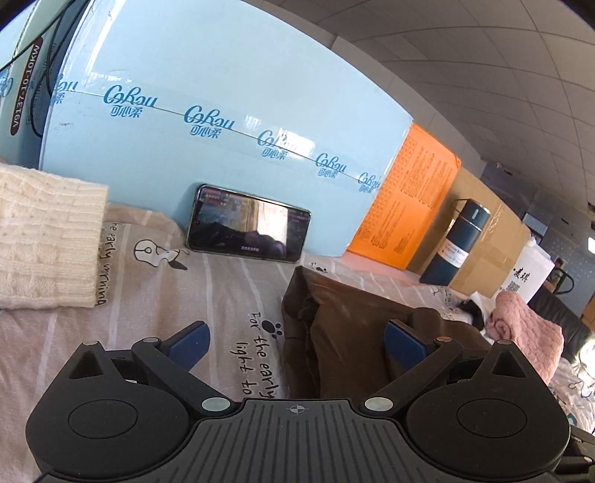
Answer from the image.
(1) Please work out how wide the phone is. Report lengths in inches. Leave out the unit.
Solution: 2.9
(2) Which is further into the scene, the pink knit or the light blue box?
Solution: pink knit
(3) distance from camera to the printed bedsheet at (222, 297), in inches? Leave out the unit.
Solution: 9.2
